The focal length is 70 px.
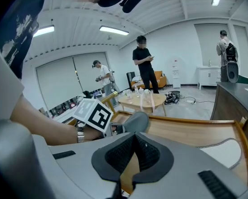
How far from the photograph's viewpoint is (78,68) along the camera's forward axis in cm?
269.5

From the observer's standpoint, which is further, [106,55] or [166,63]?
[106,55]

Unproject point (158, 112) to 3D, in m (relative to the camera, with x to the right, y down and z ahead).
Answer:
(0.744, 0.285, 1.349)

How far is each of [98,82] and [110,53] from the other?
5.635ft

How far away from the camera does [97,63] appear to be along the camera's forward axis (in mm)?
1848

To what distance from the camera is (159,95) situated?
3.491 ft

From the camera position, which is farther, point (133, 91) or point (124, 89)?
point (124, 89)

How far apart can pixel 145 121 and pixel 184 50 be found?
10.229ft

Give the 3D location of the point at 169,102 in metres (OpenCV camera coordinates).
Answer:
(1.133, 0.087, 1.483)

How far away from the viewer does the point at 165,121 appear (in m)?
0.26

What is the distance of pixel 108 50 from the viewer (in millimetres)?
3245

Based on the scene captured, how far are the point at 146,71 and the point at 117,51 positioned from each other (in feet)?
10.81

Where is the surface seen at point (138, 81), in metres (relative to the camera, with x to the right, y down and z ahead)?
(0.738, -0.920, 3.374)

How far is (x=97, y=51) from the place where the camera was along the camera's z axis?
293.0 centimetres

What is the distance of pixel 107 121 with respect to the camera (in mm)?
182

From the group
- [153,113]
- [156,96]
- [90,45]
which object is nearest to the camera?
[153,113]

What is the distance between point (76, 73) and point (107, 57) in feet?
5.72

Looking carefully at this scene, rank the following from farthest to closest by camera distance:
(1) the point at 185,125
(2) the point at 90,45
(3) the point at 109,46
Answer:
(3) the point at 109,46, (2) the point at 90,45, (1) the point at 185,125

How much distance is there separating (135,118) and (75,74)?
3443 mm

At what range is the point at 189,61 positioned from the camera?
5.345ft

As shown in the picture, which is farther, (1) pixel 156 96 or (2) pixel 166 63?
(2) pixel 166 63

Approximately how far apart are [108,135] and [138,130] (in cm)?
12.6

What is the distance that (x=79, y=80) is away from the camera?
281.3 centimetres
